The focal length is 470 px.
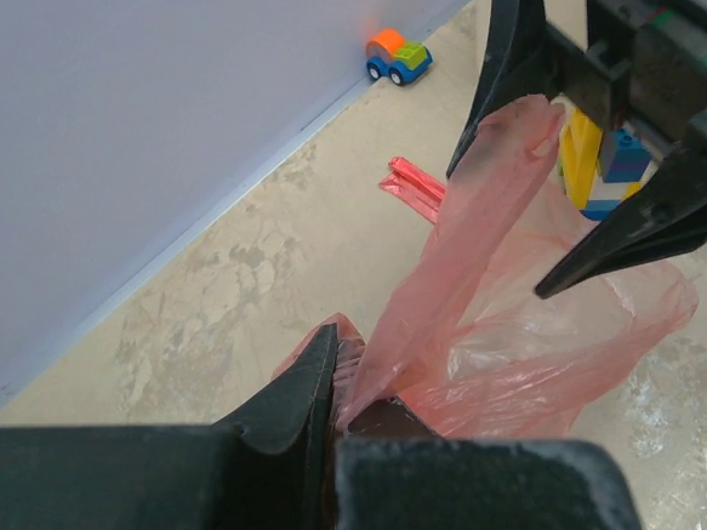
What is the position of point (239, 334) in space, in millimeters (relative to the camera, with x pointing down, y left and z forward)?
(78, 128, 535)

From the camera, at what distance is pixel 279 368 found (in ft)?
1.643

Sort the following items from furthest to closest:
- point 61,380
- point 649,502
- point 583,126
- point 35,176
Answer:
point 61,380 → point 35,176 → point 583,126 → point 649,502

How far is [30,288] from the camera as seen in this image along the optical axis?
534mm

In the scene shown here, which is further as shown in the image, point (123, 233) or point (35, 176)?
point (123, 233)

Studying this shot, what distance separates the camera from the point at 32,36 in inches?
15.98

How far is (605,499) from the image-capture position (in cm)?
3.1

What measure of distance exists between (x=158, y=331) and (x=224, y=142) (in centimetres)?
24.8

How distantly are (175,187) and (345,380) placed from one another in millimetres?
550

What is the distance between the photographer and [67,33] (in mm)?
421

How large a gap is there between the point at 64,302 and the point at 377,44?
52.9 centimetres

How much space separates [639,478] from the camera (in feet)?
1.299

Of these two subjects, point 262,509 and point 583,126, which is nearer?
point 262,509

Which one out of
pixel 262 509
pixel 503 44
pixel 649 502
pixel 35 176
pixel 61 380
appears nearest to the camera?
pixel 262 509

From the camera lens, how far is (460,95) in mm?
638

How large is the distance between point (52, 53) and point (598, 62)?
446 millimetres

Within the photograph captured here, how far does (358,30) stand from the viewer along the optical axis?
2.134 feet

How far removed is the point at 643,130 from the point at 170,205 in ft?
1.739

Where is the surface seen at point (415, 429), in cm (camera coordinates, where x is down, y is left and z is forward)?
(2.6, -1.0, 7.6)

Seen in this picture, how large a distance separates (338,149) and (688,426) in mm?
489

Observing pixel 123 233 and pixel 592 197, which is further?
pixel 123 233

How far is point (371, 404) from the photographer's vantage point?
88 millimetres

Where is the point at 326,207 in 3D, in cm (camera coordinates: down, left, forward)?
(-7.1, 3.3, 59.2)
